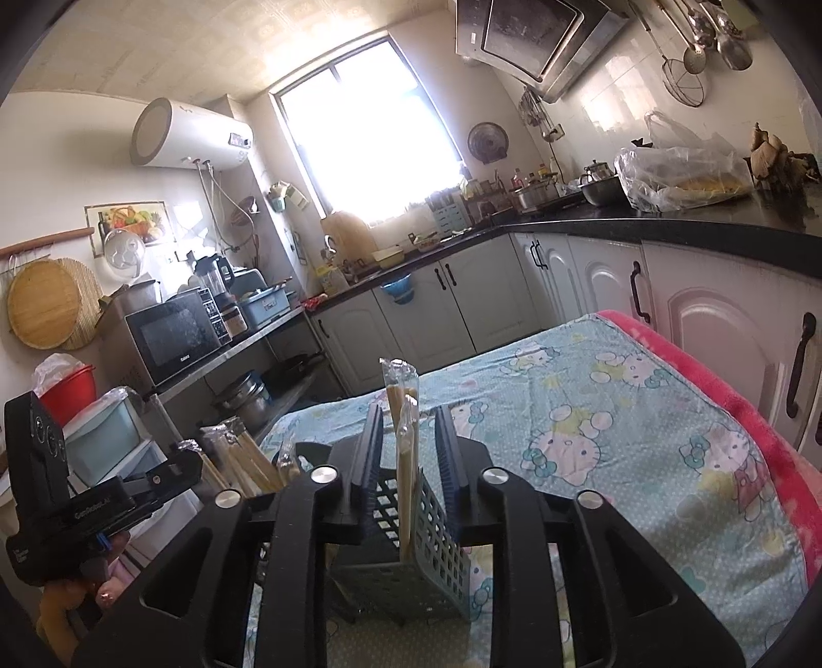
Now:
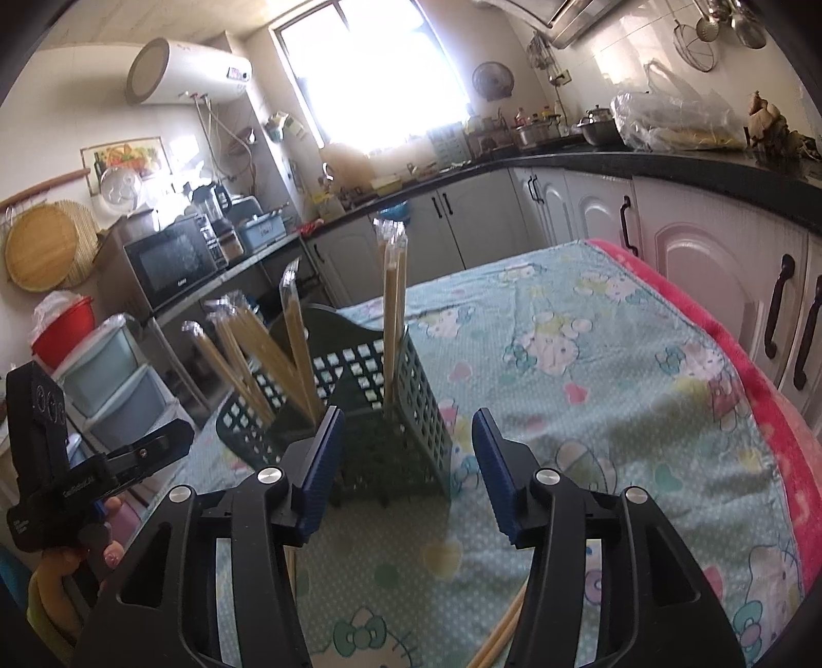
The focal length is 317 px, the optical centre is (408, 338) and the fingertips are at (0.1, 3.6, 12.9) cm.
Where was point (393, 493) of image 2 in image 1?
[410, 617]
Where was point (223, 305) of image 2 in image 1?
[221, 431]
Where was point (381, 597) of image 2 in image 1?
out of view
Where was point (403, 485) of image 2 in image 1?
[421, 612]
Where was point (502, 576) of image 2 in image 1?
out of view
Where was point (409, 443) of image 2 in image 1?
[427, 586]
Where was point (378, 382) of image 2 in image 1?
[392, 516]
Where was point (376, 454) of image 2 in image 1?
[392, 592]
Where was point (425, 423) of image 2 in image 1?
[443, 562]
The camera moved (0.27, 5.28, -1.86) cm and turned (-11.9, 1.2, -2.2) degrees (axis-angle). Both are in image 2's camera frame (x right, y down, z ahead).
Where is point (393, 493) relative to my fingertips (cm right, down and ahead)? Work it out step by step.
Match in image 1: (410, 617)
Lens distortion: too large to triangulate
Depth: about 24.1 cm
Right of the camera: about -1.3 cm
Down from the camera: about 12.9 cm
From the fingertips = (right, down, depth) - fingertips = (-1.3, 12.9, 24.1) - (0.1, 3.6, 12.9) = (-1.4, 9.3, 11.2) cm
Between the fingers? no
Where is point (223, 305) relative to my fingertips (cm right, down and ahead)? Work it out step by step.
Match in image 1: (221, 431)
Lens distortion: too large to triangulate
Depth: about 23.6 cm
Right of the camera: about -15.9 cm
Down from the camera: about -2.7 cm
From the fingertips = (right, down, depth) - fingertips = (-15.9, -2.7, 23.6) - (0.1, 3.6, 12.9) = (-16.0, -6.3, 10.7) cm
Between the fingers? no
